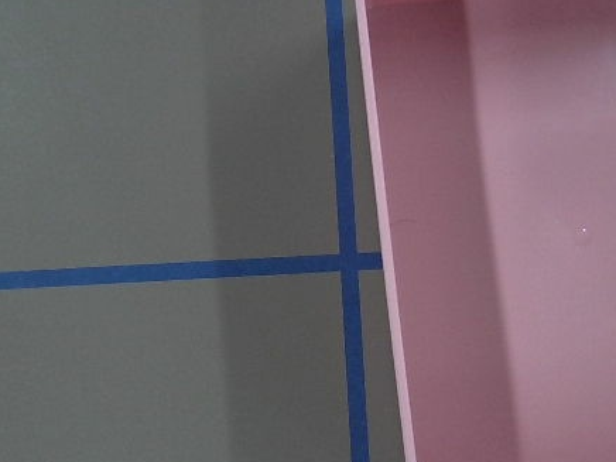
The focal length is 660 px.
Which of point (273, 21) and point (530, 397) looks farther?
point (273, 21)

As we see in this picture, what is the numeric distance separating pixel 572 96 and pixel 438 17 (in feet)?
0.299

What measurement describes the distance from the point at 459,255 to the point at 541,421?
10.1cm

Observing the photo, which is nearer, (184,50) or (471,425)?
(471,425)

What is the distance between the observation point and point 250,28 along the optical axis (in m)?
0.392

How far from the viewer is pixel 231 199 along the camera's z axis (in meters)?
0.379

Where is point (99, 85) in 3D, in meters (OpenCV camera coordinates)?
(-0.122, -0.086, 0.390)

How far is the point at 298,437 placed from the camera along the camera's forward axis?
360 millimetres

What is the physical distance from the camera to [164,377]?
1.203 feet

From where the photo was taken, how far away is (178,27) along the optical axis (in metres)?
0.393

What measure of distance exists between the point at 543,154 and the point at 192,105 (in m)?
0.205

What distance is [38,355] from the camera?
1.215 feet

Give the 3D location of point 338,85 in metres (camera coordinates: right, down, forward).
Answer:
(0.018, -0.086, 0.385)

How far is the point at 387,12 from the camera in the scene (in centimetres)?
38.7

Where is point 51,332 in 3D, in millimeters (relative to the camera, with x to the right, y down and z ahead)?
(-143, 57, 372)

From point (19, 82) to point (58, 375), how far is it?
172 mm

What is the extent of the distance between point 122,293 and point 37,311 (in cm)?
4.8

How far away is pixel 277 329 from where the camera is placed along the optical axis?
1.208 ft

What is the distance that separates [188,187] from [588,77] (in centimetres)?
24.2

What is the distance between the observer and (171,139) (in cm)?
38.4
